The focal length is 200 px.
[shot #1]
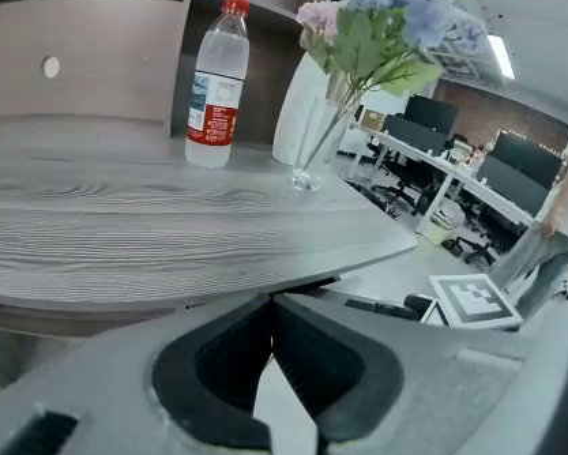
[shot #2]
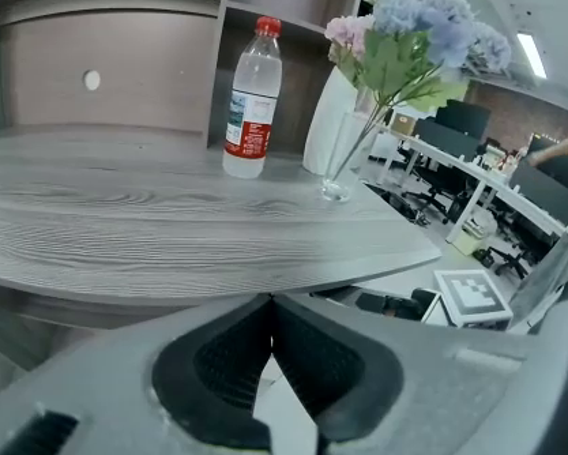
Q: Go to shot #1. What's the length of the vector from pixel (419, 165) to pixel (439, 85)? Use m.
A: Around 3.37 meters.
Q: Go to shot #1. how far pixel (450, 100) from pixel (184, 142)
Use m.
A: Around 5.67 meters.
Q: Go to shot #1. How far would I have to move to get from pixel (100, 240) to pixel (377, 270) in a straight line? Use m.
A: Around 1.47 meters.
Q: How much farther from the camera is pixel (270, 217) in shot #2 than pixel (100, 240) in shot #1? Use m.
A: 0.12 meters.
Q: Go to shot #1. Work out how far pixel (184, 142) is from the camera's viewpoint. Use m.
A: Around 0.32 meters.
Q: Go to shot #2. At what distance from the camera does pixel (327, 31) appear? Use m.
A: Around 0.24 meters.
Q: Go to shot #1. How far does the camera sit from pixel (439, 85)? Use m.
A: Around 3.48 meters.
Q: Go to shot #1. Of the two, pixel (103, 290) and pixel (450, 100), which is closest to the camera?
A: Pixel (103, 290).
